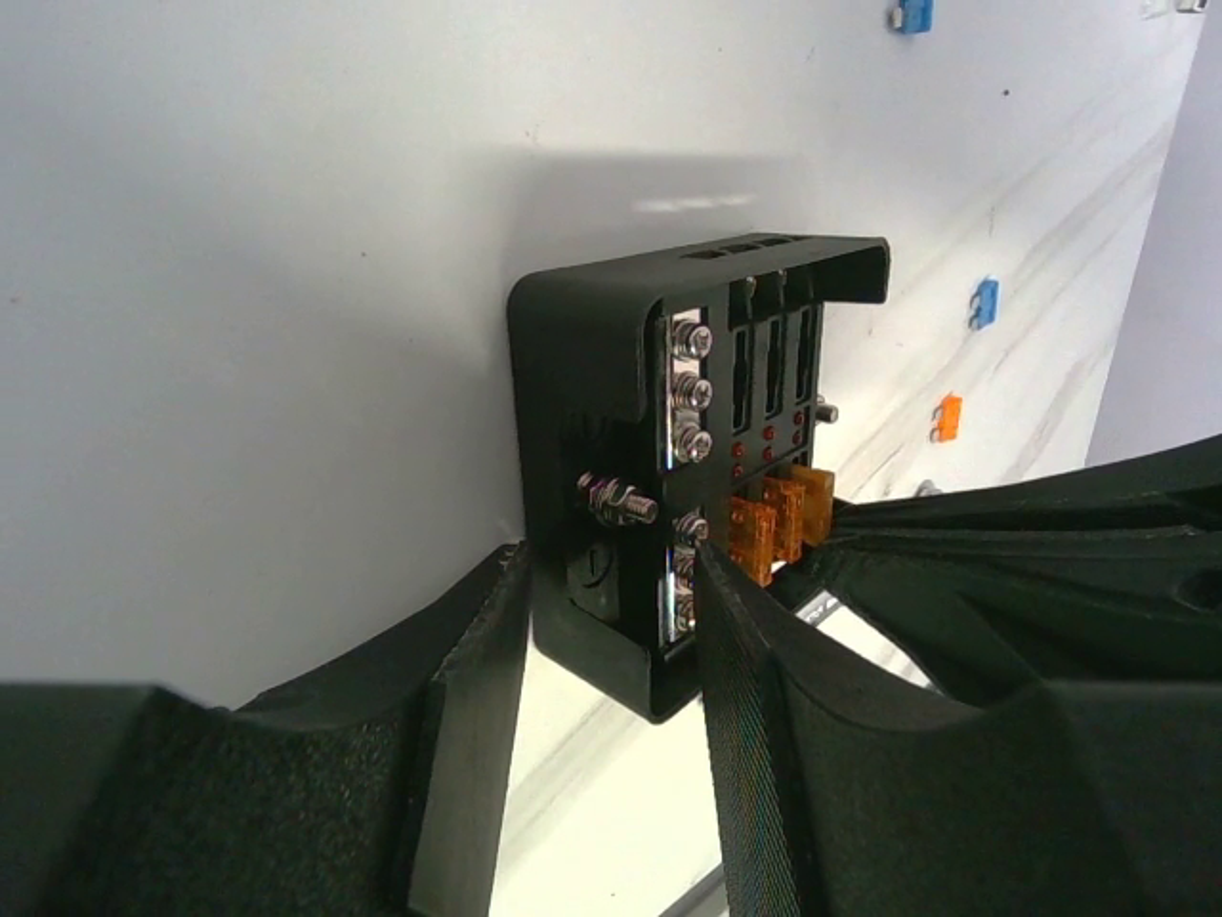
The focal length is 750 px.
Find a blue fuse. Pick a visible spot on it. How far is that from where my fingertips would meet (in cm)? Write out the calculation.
Where the fingertips would meet: at (579, 551), depth ≈ 15.0 cm
Blue fuse: at (986, 297), depth ≈ 31.8 cm
Forward = object depth − fingertip depth = 31.8 − 15.0 = 16.8 cm
Right of the fingertips ≈ 16.7 cm
Down from the fingertips ≈ -8.8 cm
Total distance = √(forward² + right² + down²) = √(16.8² + 16.7² + (-8.8)²) = 25.3 cm
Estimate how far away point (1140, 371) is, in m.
0.584
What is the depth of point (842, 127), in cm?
20.0
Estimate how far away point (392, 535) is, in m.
0.128
